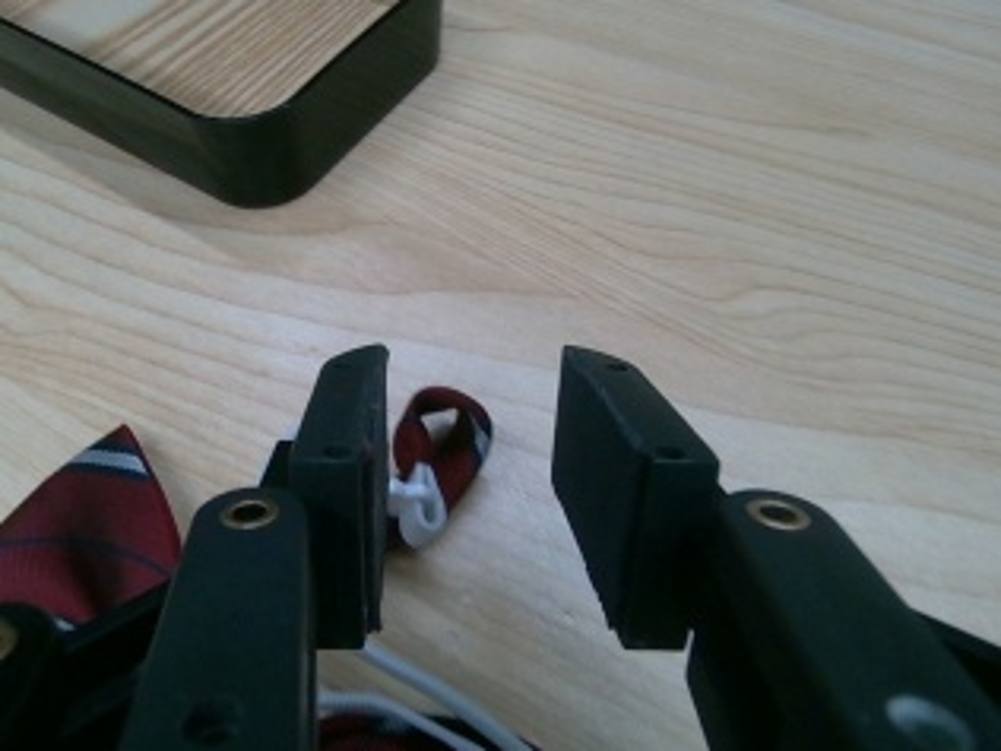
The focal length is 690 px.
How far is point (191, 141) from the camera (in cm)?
17.3
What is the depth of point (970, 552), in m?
0.138
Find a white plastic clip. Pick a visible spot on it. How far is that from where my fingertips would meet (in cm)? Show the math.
Where the fingertips would meet: at (470, 433), depth: about 11.2 cm
White plastic clip: at (416, 505), depth: about 12.5 cm
Forward = object depth - fingertip depth = 12.5 - 11.2 = 1.3 cm
Right of the fingertips: about -0.9 cm
Down from the fingertips: about 1.4 cm
Straight-line distance = sqrt(forward^2 + right^2 + down^2) = sqrt(1.3^2 + (-0.9)^2 + 1.4^2) = 2.1 cm
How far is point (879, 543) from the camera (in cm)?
13.9
